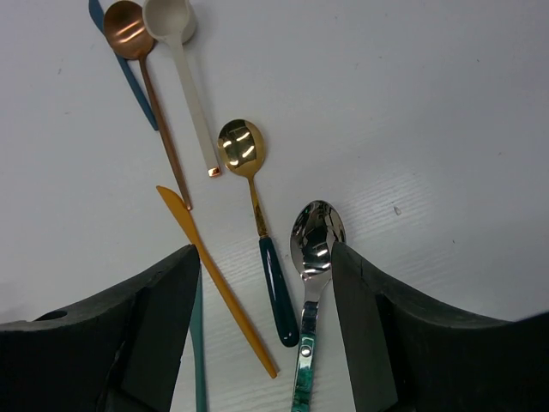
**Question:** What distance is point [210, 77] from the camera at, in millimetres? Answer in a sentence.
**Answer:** The estimated depth of point [210, 77] from the camera is 310 millimetres.

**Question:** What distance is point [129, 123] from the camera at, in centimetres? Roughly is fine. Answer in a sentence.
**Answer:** The distance from the camera to point [129, 123] is 32 centimetres.

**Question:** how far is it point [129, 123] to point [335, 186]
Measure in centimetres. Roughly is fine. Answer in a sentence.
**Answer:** The vector from point [129, 123] to point [335, 186] has a length of 20 centimetres.

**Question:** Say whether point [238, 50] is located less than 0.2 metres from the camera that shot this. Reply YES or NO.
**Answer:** NO

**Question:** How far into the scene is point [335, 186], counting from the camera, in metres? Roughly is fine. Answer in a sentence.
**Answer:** The estimated depth of point [335, 186] from the camera is 0.27 metres.

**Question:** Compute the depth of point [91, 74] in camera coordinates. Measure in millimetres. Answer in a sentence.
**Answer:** Point [91, 74] has a depth from the camera of 342 millimetres.

